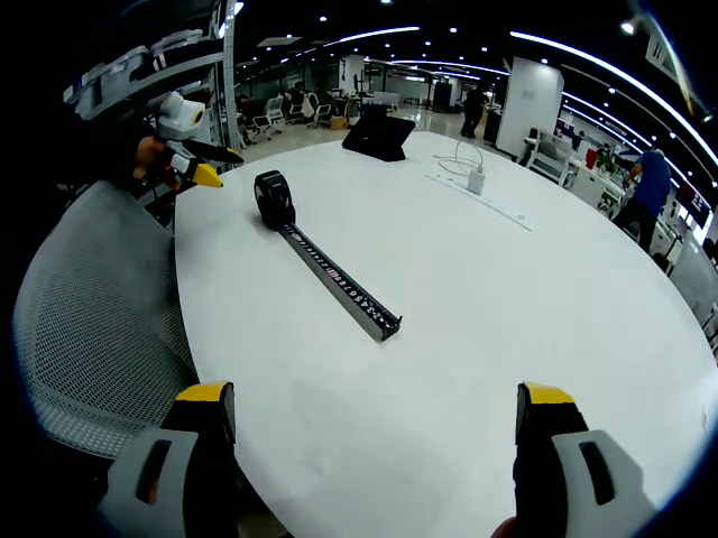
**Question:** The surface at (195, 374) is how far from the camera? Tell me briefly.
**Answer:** Maybe 7.7 in.

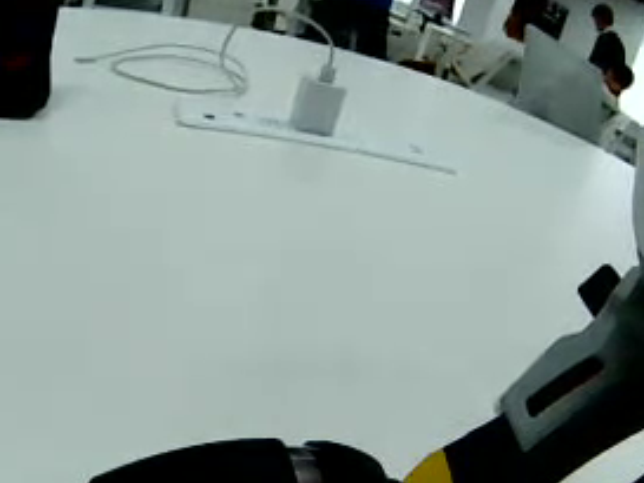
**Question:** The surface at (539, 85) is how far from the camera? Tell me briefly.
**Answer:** Maybe 55.0 in.

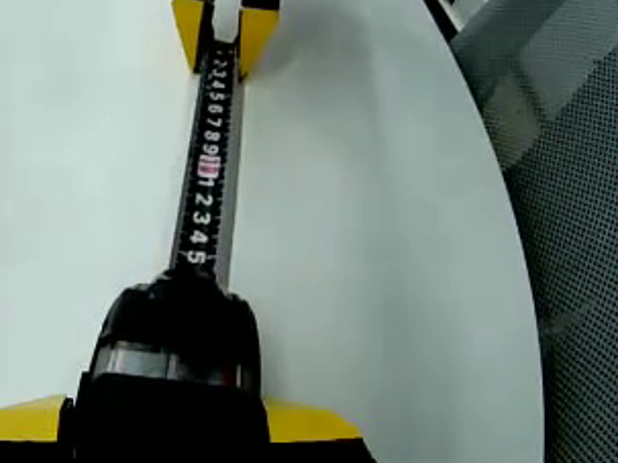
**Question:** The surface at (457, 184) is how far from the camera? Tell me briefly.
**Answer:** Maybe 10.4 in.

